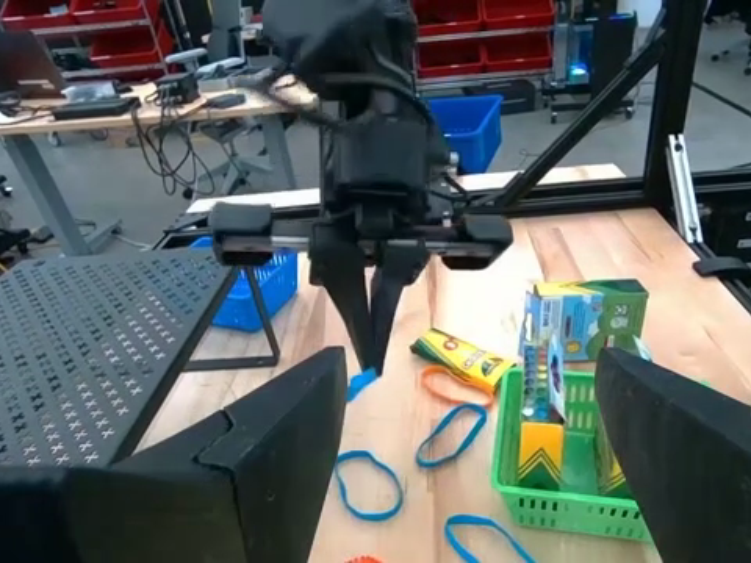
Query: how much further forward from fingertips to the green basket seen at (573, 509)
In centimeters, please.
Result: Around 15.9 centimeters to go.
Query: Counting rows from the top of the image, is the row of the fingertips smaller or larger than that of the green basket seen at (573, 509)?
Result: The row number is smaller for the fingertips.
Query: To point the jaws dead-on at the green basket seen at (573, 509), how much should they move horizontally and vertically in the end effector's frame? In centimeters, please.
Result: The gripper should go 8.1 centimeters right and 18.9 centimeters down.
